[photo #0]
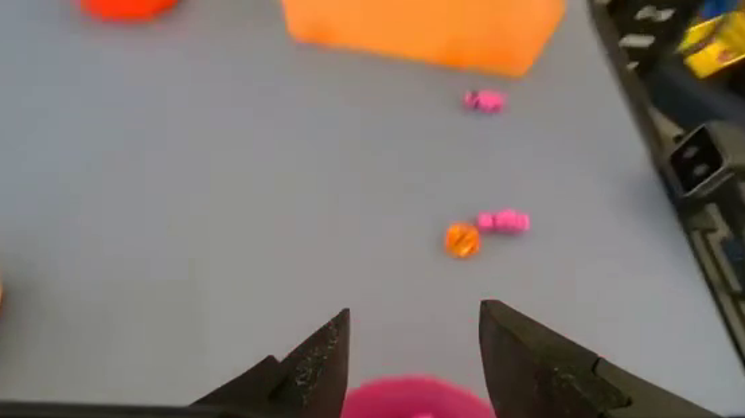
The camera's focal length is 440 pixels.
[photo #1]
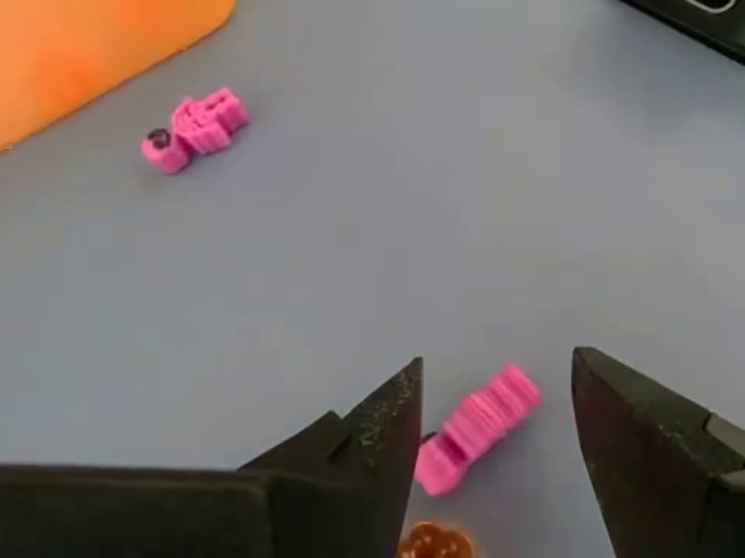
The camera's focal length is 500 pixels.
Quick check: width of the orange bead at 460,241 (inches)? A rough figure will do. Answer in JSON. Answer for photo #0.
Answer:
{"estimate_in": 1}
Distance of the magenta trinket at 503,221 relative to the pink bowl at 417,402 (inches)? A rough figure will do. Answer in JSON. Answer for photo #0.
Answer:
{"estimate_in": 6}
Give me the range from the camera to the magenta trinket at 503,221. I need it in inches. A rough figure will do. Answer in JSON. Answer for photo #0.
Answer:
{"estimate_in": 12}
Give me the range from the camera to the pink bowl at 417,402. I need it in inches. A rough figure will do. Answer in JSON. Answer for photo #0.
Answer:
{"estimate_in": 9}
